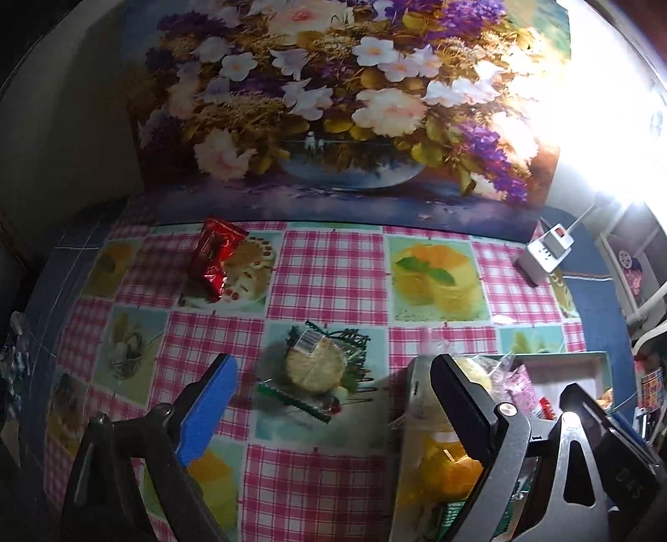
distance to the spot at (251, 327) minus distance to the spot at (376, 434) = 0.057 m
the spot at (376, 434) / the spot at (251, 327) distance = 0.161 m
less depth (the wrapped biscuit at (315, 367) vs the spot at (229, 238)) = the wrapped biscuit at (315, 367)
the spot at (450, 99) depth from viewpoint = 0.201 m
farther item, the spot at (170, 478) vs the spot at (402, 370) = the spot at (402, 370)
